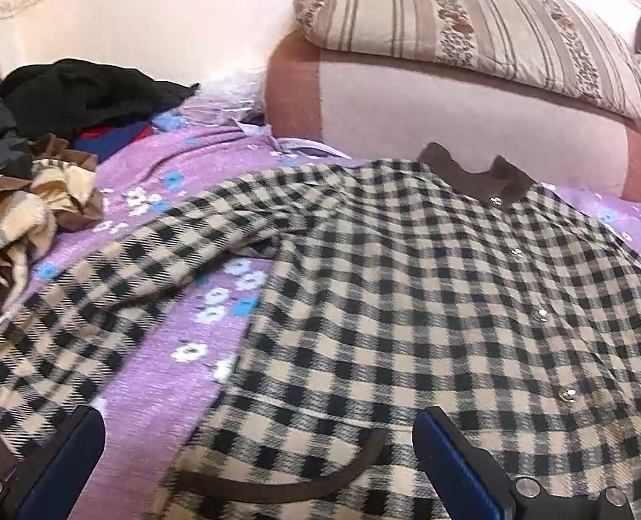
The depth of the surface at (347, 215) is 36.0cm.
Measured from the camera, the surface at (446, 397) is 19.9cm away.
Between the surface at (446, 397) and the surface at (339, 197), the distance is 23.6cm.
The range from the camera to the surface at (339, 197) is 37.6cm.
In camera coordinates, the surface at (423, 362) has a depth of 22.4cm.
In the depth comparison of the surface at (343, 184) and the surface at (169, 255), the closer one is the surface at (169, 255).
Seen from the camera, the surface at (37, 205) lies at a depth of 26.6cm.
